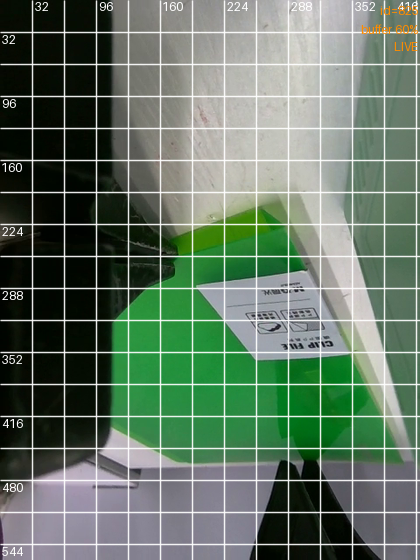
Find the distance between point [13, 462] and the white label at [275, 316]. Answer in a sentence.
It's about 15 cm.
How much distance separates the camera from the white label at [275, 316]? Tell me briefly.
17 cm from the camera.
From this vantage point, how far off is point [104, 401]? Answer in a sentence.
I'd estimate 3 cm.
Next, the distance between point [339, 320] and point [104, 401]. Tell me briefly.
Approximately 17 cm.
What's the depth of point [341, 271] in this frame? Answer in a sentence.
Point [341, 271] sits about 15 cm away.
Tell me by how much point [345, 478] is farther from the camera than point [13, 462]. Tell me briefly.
Around 38 cm deeper.
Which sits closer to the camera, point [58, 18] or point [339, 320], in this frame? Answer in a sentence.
Point [58, 18] is closer.
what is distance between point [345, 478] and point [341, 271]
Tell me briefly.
Just about 37 cm.
